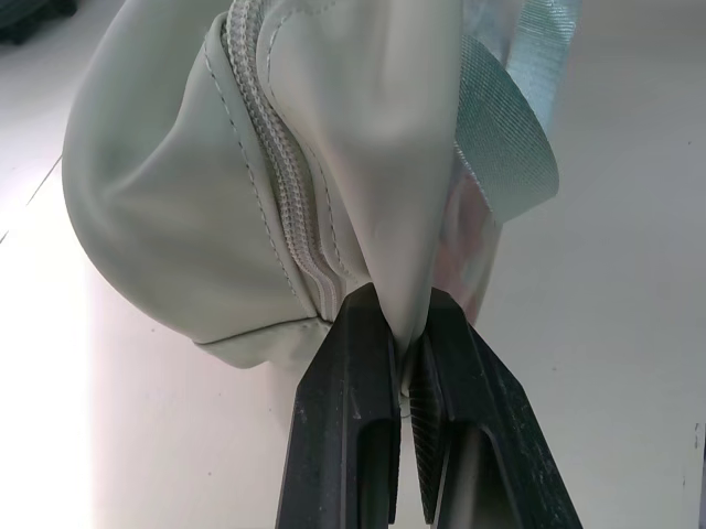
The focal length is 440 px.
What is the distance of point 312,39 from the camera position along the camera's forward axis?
73 millimetres

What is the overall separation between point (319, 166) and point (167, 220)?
0.040 m

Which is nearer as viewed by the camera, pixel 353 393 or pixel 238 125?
pixel 353 393

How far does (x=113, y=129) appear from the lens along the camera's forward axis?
10.1 centimetres

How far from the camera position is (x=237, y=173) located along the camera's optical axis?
89 mm

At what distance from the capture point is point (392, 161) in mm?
67

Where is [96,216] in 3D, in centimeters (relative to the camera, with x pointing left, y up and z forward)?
(5.8, 1.1, 9.9)

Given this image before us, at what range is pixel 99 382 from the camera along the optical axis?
0.205 m

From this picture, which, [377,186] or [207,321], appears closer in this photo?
[377,186]

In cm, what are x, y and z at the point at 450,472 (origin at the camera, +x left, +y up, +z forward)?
(-1.5, -3.1, 6.5)

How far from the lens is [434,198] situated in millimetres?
67

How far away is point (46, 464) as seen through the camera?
193 mm

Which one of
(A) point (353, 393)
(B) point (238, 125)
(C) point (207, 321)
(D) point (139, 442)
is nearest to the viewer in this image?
(A) point (353, 393)

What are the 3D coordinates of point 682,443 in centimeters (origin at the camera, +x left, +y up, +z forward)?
(-11.2, -6.0, 14.5)

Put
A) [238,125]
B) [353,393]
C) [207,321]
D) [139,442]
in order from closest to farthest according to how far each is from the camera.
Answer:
[353,393]
[238,125]
[207,321]
[139,442]

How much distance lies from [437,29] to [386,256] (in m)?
0.037

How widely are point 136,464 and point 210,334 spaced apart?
10.4 centimetres

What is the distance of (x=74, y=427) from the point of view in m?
0.198

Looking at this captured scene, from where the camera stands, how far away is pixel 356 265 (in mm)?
94

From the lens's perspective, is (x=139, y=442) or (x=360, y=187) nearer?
(x=360, y=187)

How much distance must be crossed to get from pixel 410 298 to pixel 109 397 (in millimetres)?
188

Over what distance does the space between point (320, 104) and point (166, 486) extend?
0.573ft

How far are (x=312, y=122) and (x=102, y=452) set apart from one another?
18.9cm
